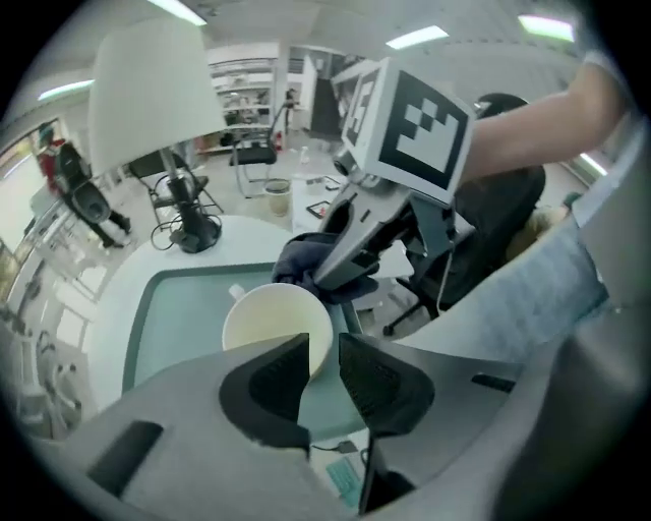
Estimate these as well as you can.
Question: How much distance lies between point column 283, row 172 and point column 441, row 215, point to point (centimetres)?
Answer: ~257.1 cm

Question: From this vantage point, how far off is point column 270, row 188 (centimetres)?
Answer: 118.8 cm from the camera.

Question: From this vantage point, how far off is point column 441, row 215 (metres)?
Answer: Roughly 0.091 m.

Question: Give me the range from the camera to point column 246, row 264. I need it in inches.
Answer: Roughly 9.1 in.

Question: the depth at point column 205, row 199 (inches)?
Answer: 50.5 in, roughly.

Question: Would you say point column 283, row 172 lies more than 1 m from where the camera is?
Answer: Yes.

